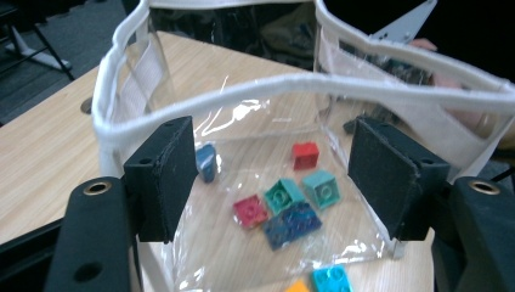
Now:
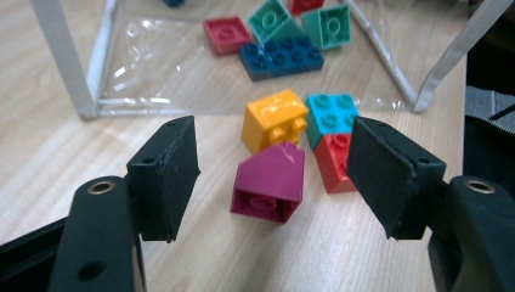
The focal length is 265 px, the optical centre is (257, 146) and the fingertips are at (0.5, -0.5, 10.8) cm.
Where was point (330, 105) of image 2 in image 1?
[328, 279]
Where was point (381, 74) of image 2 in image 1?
[367, 221]
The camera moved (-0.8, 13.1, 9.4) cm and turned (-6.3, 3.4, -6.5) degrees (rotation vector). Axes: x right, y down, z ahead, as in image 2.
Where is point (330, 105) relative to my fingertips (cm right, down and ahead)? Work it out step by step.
Match in image 1: (328, 279)
Lens distortion: small
Without the rotation = (328, 279) rotated by (6.3, -3.4, 6.5) degrees = (296, 249)
Parallax in y = 249 - 105 = 144 px
Pixels from centre = 249 - 146 = 103 px
Depth = (focal length × move down - pixels from centre × move ahead) / parallax = (265 × 13.1 - 103 × 9.4) / 144 = (3471.5 - 968.2) / 144 = 2503.3 / 144 = 17.4 cm
Right of the camera = (x - centre x) × depth / focal length = (330 - 257) × 17.4 / 265 = 4.8 cm
Down from the camera = (y - centre y) × depth / focal length = (105 - 146) × 17.4 / 265 = -2.7 cm
From the fingertips = (right, down, depth) - fingertips = (4.8, -2.7, 17.4) - (0.5, -0.5, 10.8) = (4.3, -2.2, 6.6) cm
Between the fingers? no
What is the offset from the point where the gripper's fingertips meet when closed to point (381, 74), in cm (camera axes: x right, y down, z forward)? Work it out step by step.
Match in image 1: (367, 221)
Lens distortion: small
Without the rotation = (367, 221) rotated by (6.3, -3.4, 6.5) degrees = (339, 200)
Parallax in y = 200 - 74 = 126 px
Pixels from centre = 200 - 146 = 54 px
Depth = (focal length × move down - pixels from centre × move ahead) / parallax = (265 × 13.1 - 54 × 9.4) / 126 = (3471.5 - 507.6) / 126 = 2963.9 / 126 = 23.5 cm
Right of the camera = (x - centre x) × depth / focal length = (381 - 257) × 23.5 / 265 = 11.0 cm
Down from the camera = (y - centre y) × depth / focal length = (74 - 146) × 23.5 / 265 = -6.4 cm
From the fingertips = (right, down, depth) - fingertips = (11.0, -6.4, 23.5) - (0.5, -0.5, 10.8) = (10.5, -5.9, 12.7) cm
Between the fingers? no
